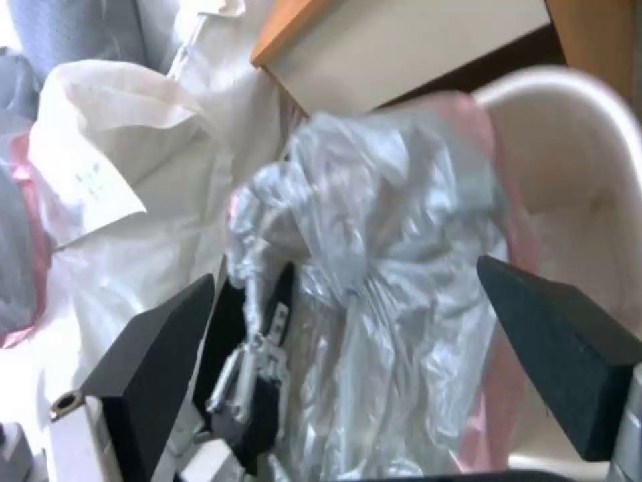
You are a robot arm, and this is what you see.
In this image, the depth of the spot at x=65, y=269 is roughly 407 mm.
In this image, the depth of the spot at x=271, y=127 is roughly 604 mm.
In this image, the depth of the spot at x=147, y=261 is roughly 435 mm.
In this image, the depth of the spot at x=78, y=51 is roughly 530 mm.
